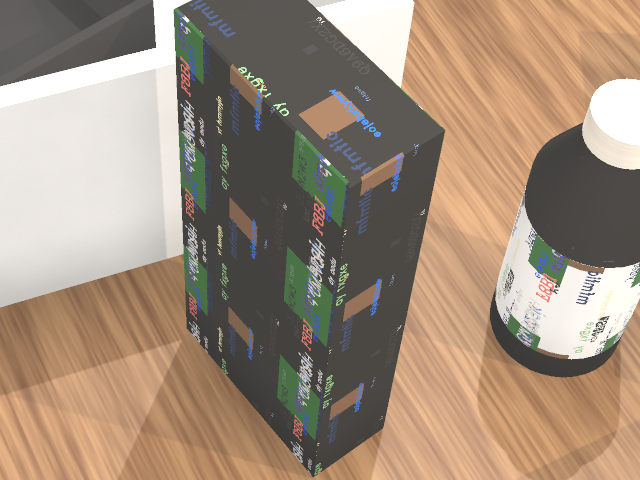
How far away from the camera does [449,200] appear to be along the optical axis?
1.993 ft

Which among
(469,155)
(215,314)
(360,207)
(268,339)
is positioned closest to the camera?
(360,207)

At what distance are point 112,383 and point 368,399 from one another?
109 mm

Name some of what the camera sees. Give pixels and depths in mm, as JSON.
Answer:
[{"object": "bottle", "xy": [576, 243], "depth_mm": 485}]

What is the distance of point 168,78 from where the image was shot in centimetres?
48.9

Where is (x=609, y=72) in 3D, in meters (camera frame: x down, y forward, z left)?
(-0.081, 0.658, -0.141)

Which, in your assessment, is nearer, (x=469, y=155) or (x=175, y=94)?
(x=175, y=94)

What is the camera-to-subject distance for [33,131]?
48.4cm

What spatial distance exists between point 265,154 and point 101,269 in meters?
0.18

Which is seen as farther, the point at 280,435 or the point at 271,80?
the point at 280,435

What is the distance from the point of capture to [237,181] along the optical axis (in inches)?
17.20

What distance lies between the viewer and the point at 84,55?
601 mm

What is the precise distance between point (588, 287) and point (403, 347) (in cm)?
9.2

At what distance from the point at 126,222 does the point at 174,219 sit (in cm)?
2.1

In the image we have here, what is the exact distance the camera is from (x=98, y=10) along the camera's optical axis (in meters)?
0.65

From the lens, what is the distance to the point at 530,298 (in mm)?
526

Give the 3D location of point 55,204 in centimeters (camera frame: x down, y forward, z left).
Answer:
(-1.4, 52.2, 10.2)

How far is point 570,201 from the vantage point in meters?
0.48
